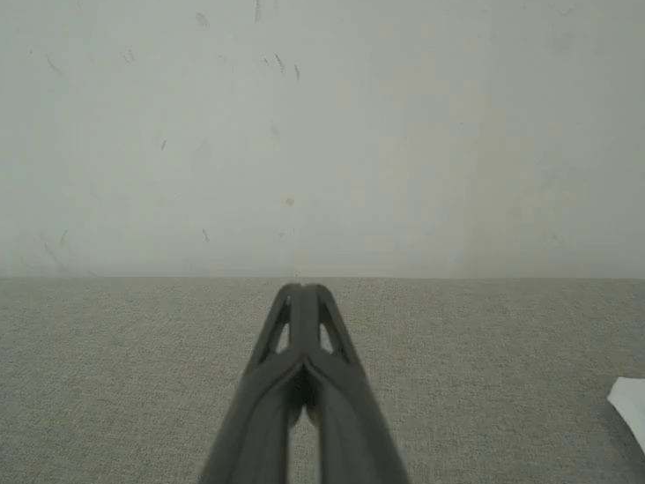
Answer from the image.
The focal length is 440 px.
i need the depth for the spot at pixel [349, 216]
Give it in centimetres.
Looks like 54.4 cm.
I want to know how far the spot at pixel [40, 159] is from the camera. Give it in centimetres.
Estimated at 56.7 cm.
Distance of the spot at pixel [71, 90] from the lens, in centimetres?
Somewhere near 52.0 cm.
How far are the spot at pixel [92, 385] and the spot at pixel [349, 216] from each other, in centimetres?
Close to 34.0 cm.
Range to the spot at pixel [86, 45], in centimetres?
Roughly 49.3 cm.
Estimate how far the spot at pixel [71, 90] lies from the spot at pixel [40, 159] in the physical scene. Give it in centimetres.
Best guess: 11.3 cm.
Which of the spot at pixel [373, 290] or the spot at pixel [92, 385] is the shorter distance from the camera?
The spot at pixel [92, 385] is the nearer one.
